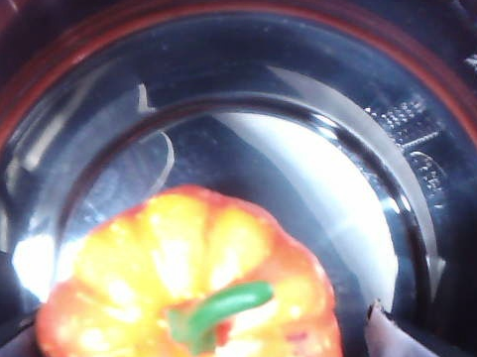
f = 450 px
Q: how far is the pumpkin away from the gripper tips
A: roughly 4.7cm
